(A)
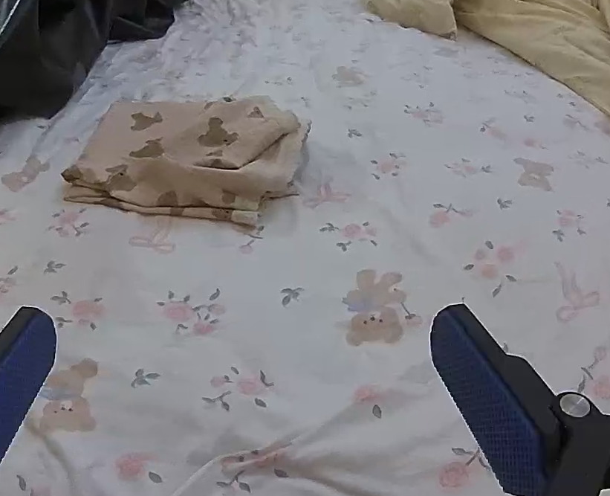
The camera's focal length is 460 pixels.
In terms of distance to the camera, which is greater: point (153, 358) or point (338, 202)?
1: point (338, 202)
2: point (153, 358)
1
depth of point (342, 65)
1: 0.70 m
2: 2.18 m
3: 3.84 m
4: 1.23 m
1
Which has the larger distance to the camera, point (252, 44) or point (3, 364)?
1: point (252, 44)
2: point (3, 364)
1
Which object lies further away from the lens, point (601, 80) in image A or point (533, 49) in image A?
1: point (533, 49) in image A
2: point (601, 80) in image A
1
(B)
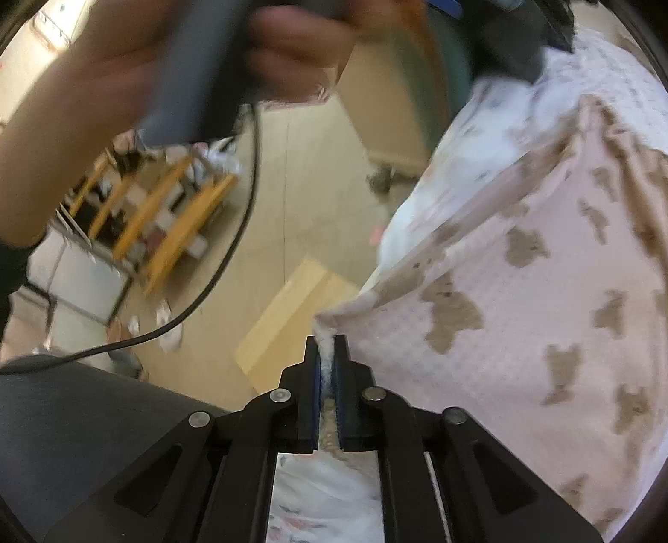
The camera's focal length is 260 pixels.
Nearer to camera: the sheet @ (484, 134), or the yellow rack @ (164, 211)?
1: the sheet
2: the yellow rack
1
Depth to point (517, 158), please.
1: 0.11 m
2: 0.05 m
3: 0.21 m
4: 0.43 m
3
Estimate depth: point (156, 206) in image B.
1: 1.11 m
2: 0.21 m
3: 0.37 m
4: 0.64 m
1
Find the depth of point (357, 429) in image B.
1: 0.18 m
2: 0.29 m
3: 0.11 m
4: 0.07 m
4
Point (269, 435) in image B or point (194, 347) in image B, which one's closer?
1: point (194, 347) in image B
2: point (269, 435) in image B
2
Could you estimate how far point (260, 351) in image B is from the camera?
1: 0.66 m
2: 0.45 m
1
